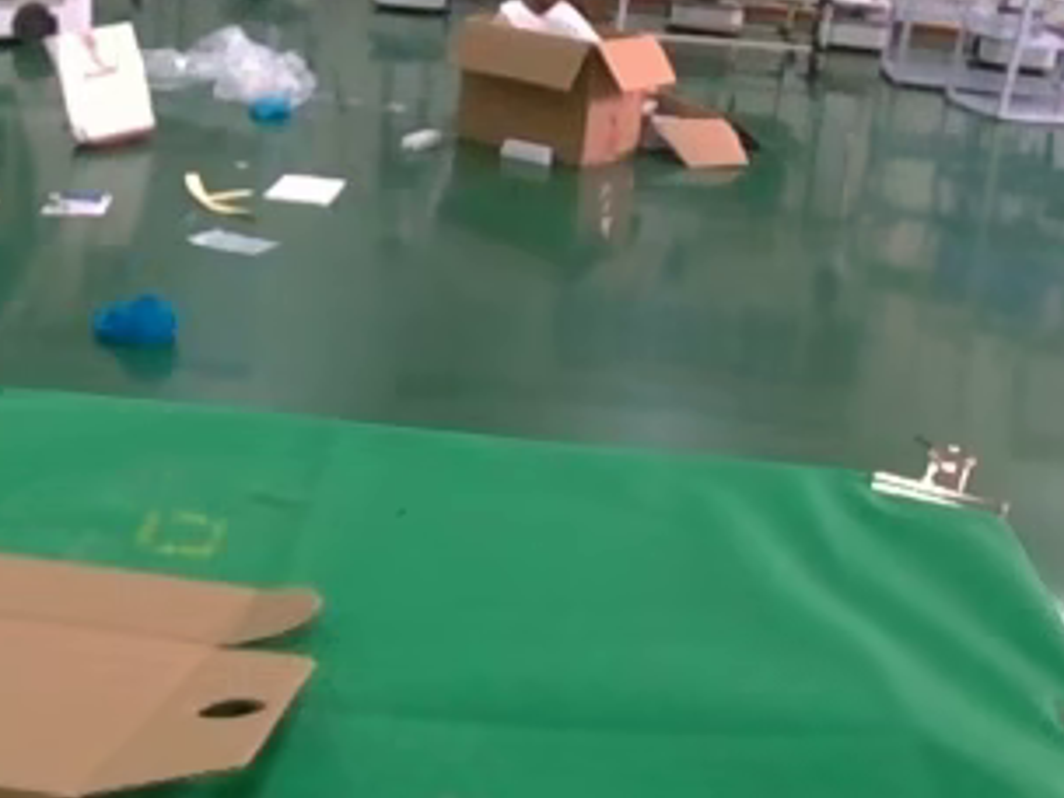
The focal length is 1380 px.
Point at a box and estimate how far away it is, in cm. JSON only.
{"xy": [533, 89], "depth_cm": 432.2}
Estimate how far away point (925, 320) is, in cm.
352.9
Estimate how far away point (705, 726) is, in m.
0.562
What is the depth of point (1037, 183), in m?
5.040
